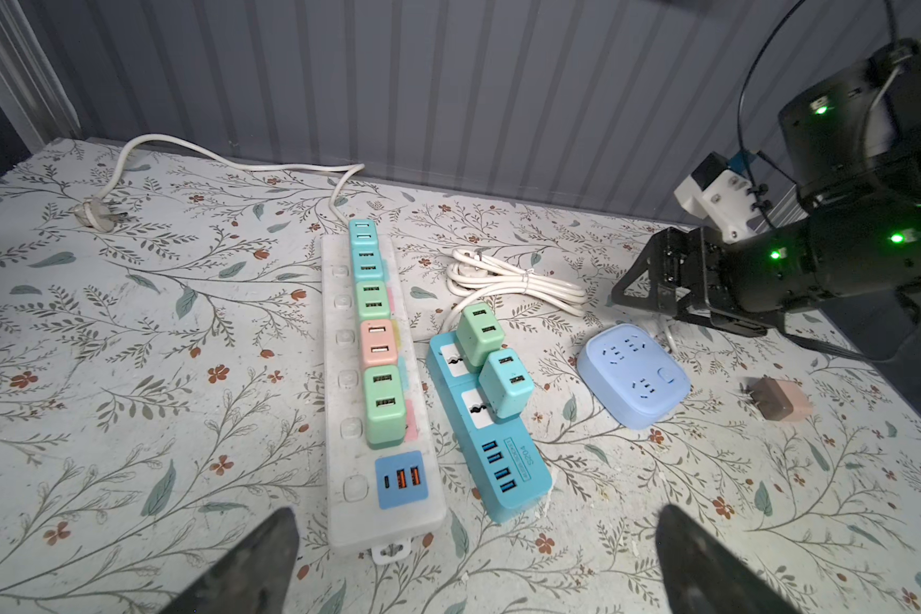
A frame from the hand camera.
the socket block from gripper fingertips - 32.2 cm
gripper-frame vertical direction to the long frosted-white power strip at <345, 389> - Down
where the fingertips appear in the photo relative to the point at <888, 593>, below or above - Above
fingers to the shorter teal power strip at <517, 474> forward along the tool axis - 13.9 cm
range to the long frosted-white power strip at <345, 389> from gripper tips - 22.6 cm
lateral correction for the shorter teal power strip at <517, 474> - Right
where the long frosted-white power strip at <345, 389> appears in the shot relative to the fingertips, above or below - Above
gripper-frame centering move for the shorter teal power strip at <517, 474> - Right by 3.4 cm, down by 13.6 cm
